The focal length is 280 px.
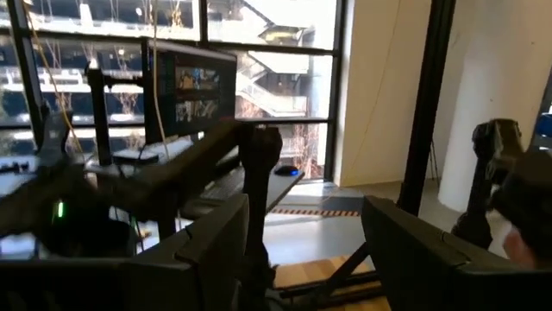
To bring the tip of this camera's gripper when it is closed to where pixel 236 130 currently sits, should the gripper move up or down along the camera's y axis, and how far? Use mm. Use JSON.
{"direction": "up", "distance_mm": 66}

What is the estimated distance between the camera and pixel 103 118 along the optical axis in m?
1.13

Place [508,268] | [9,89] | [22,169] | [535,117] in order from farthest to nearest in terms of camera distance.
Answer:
[535,117], [9,89], [22,169], [508,268]

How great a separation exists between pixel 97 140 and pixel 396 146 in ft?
10.85

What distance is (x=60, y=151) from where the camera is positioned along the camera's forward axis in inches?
81.96

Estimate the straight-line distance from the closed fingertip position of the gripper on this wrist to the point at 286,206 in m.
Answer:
2.97

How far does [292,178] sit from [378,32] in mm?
2566

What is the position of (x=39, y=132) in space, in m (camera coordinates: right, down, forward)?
(-2.203, -0.235, 2.538)

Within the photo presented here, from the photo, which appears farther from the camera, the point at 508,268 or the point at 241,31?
the point at 241,31

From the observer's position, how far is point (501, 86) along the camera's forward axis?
2723mm

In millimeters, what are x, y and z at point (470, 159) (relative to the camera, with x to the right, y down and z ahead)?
(2044, 12, 2948)

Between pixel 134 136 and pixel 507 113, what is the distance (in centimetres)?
378.1

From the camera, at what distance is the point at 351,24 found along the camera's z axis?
9.955 ft

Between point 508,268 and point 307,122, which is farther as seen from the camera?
point 307,122

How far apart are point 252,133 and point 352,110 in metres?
2.99

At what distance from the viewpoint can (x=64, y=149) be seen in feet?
7.00

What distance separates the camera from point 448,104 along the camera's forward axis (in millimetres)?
3276

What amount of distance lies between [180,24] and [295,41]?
4.136ft

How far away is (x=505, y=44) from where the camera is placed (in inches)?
103.69

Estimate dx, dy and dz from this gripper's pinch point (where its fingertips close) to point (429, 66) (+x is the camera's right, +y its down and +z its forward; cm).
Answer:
(29.3, -20.3, 44.9)

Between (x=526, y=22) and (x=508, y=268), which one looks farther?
(x=526, y=22)

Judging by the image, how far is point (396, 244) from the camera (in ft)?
0.26

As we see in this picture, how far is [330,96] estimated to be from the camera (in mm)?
3519

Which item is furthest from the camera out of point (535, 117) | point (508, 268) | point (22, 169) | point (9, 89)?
point (535, 117)

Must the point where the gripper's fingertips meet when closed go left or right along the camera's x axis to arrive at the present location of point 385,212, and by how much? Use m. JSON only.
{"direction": "right", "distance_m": 0.023}

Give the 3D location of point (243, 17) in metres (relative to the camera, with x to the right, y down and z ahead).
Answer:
(-0.377, -1.509, 2.987)

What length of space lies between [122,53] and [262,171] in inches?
108.92
